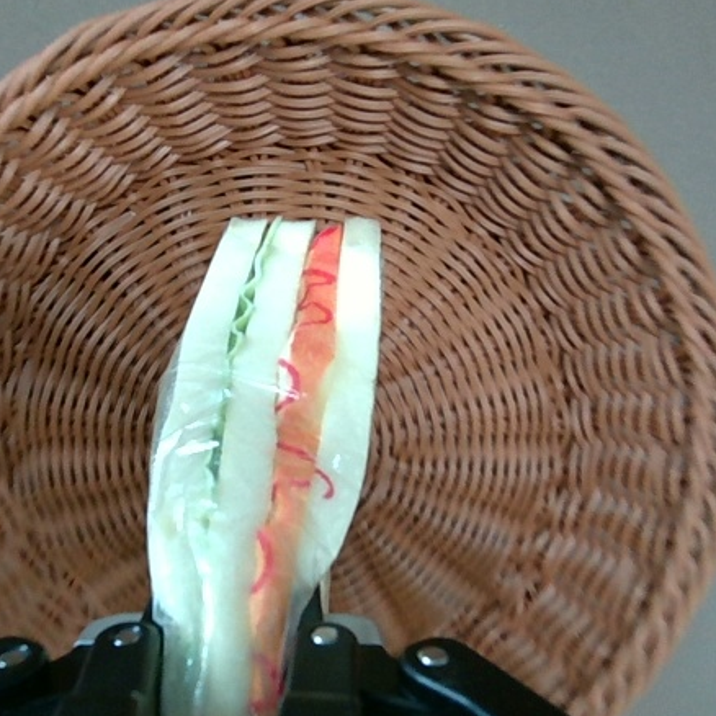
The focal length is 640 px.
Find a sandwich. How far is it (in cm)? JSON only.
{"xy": [264, 507], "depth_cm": 14.2}
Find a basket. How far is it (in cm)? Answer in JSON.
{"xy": [550, 311], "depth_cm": 23.6}
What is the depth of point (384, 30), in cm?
18.1
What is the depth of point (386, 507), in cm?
25.1
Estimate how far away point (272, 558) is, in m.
0.138
